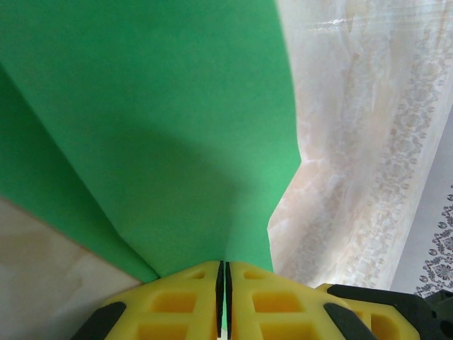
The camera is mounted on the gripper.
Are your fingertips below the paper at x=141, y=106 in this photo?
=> yes
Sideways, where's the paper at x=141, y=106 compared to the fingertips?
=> left: 18 mm
